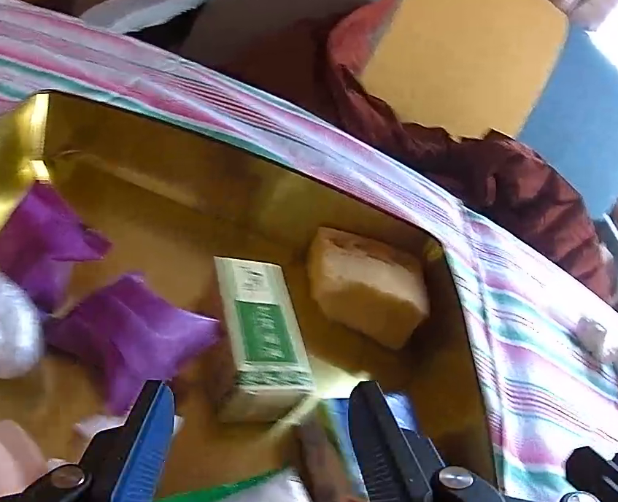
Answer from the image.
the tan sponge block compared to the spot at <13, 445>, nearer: the spot at <13, 445>
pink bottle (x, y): not in view
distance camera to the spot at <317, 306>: 26 cm
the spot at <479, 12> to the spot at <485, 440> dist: 95 cm
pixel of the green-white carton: <263, 338>
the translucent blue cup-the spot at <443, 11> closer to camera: can't see any translucent blue cup
